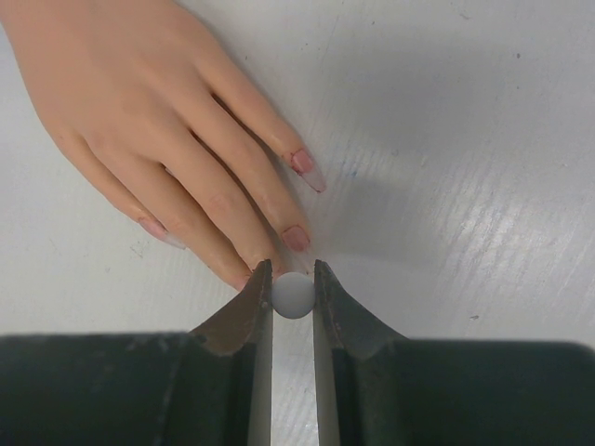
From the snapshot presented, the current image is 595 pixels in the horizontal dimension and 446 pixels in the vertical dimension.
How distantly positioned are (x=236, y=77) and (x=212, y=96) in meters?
0.01

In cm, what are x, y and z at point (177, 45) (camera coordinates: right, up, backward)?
(-4.6, 6.9, -13.6)

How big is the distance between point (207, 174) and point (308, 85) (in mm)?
56

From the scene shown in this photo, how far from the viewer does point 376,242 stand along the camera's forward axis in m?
0.15

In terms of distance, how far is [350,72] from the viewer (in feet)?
0.48

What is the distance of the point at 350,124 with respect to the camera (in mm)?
151

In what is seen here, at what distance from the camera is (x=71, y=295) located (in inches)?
8.20

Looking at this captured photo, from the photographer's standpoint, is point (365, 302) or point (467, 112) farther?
point (365, 302)

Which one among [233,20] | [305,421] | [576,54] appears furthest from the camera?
[305,421]

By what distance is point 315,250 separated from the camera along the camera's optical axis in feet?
0.53

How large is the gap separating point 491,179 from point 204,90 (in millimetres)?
116

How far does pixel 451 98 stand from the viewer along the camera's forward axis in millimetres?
139

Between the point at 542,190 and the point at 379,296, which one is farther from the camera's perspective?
the point at 379,296

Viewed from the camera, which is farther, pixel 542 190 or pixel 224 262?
pixel 224 262

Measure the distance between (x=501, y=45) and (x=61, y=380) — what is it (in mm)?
160

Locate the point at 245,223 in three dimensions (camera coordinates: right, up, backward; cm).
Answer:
(-2.2, 0.2, -15.2)

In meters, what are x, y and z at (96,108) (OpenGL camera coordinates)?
(-0.078, 0.046, -0.139)

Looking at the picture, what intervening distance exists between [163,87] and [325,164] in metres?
0.07

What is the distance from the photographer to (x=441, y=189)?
0.14m

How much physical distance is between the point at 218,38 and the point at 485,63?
110mm

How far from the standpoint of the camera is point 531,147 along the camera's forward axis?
0.13 metres

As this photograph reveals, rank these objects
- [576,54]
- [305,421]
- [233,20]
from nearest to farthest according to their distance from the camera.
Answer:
[576,54]
[233,20]
[305,421]

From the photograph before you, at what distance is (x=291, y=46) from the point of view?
15.2 centimetres
